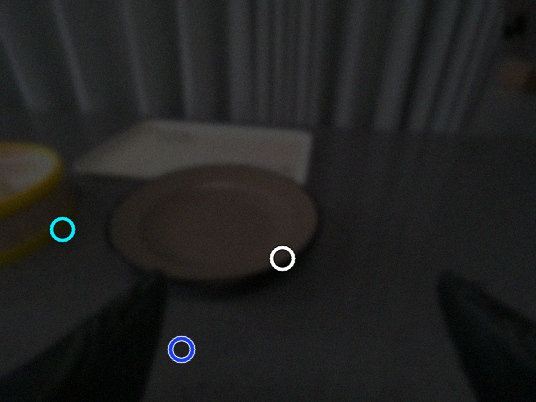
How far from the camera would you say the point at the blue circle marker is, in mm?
263
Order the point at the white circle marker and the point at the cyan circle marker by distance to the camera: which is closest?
point at the white circle marker
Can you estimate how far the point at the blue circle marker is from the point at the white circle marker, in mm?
109
